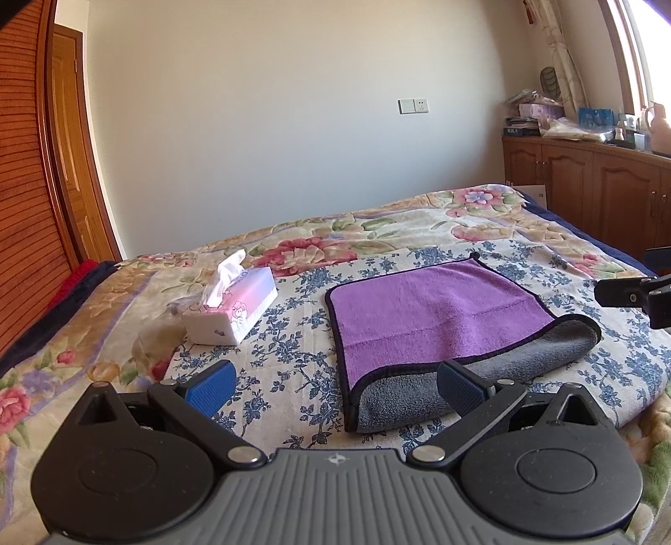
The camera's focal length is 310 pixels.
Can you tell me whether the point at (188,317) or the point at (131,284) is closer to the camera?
the point at (188,317)
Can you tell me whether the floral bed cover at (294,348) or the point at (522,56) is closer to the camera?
the floral bed cover at (294,348)
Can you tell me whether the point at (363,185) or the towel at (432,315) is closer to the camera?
the towel at (432,315)
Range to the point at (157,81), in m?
~1.150 m
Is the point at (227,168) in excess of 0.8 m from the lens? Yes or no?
yes
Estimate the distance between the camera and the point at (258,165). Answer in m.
~1.441 m
